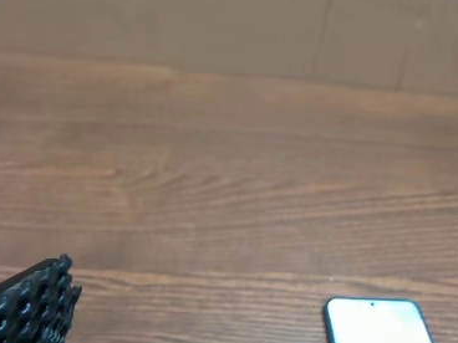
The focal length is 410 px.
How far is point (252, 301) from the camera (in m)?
0.311
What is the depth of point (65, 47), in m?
0.599
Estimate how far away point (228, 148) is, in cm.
47.1
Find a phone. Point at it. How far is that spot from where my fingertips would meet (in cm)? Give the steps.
Where the fingertips would meet: pixel (261, 281), depth ≈ 9.5 cm
Phone: pixel (377, 326), depth ≈ 30.1 cm
Ahead = object depth − fingertip depth = 30.1 − 9.5 = 20.6 cm
Right of the fingertips ≈ 8.5 cm
Down from the fingertips ≈ 10.7 cm
Total distance = √(ahead² + right² + down²) = √(20.6² + 8.5² + 10.7²) = 24.7 cm
